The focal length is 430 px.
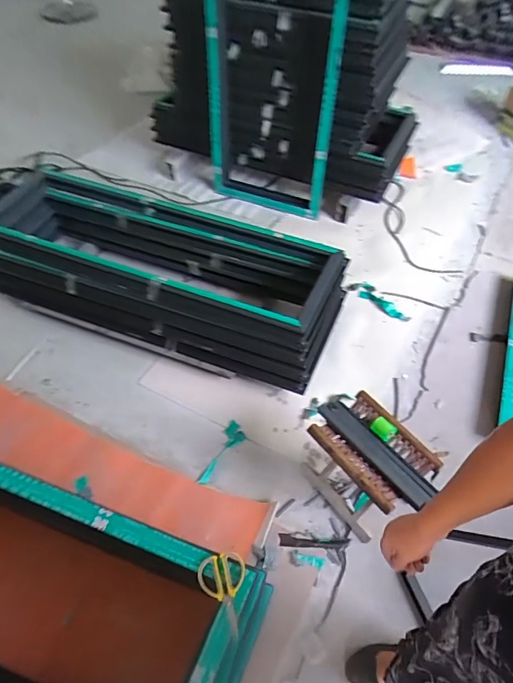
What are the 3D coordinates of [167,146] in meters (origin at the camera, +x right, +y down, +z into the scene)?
(-0.492, -1.079, 2.625)

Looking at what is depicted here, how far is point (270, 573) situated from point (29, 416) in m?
1.028

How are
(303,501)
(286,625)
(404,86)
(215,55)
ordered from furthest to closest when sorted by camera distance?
(404,86), (215,55), (303,501), (286,625)

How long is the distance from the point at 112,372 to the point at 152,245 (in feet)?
2.080

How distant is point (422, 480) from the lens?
1.107 meters

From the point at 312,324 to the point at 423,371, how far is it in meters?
0.565

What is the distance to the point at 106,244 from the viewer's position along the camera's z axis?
2139 mm

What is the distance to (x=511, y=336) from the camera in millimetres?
1689

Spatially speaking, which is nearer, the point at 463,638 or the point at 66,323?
the point at 463,638

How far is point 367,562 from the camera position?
1221 mm

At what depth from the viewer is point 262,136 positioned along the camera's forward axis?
231.5cm

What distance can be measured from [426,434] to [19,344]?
1.798 meters

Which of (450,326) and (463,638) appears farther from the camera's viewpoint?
(450,326)

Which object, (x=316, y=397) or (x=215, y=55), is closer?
(x=316, y=397)

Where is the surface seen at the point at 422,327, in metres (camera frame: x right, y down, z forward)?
(0.733, -0.050, 1.866)

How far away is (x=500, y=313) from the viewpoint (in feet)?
6.018

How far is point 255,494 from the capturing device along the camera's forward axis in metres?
1.384

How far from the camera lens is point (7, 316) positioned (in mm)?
2056

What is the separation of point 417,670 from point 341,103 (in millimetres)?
2060

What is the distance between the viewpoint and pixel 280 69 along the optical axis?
2.044m

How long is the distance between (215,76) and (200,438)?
5.474ft

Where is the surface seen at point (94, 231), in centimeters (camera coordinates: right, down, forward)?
(-74.7, -49.1, 212.5)

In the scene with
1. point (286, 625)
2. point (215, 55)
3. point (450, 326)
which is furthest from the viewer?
point (215, 55)
